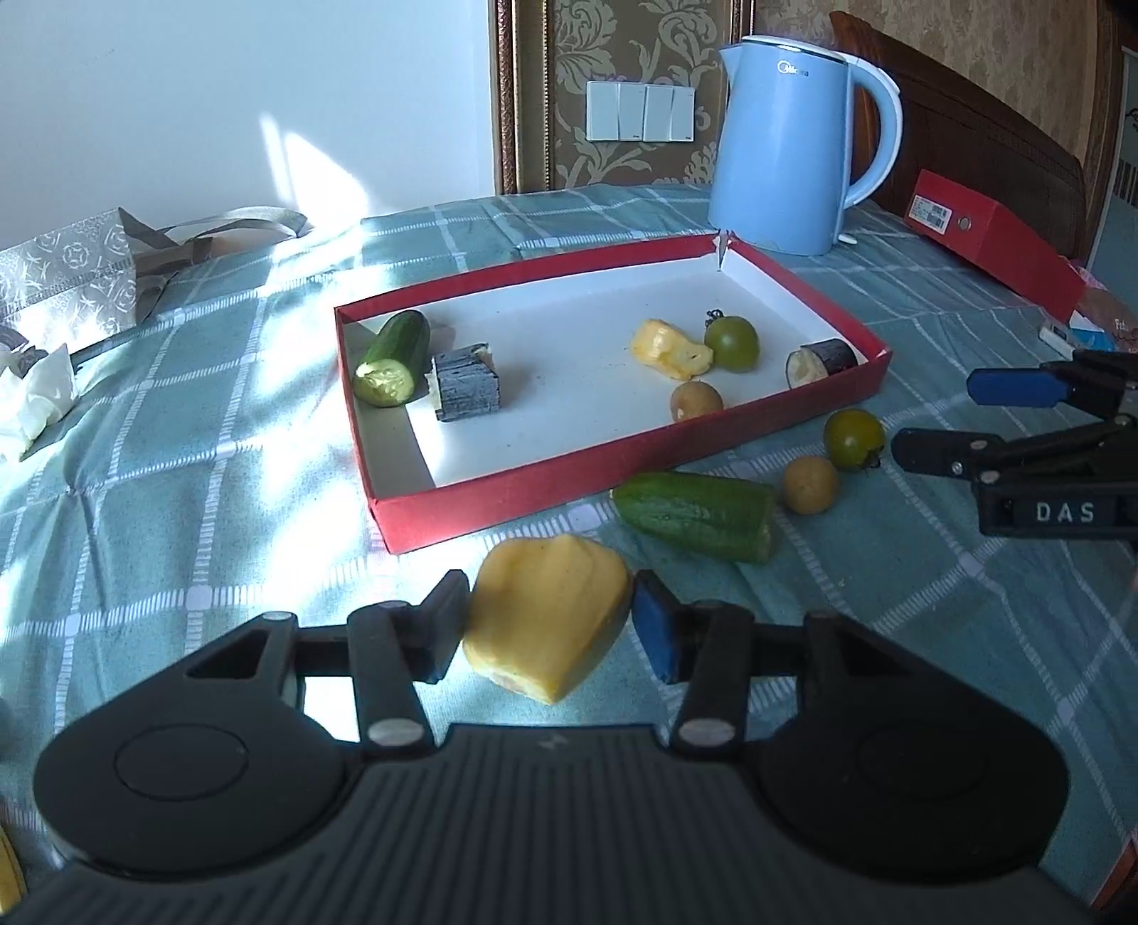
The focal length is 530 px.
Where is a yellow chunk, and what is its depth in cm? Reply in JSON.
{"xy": [548, 625], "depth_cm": 13.0}
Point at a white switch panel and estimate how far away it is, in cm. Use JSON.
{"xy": [639, 111], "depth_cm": 63.6}
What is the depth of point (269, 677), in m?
0.068
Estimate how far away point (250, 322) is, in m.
0.380
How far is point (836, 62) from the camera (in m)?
0.361
